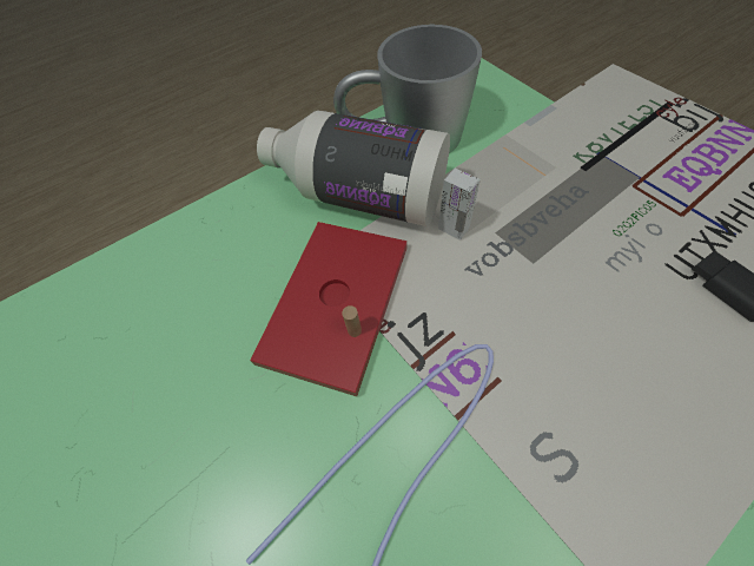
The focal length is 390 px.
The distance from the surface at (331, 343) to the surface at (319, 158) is 130mm.
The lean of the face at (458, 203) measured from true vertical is 0 deg.
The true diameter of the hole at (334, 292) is 22mm.
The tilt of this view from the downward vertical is 31 deg.
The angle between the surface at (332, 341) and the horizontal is 0 deg.
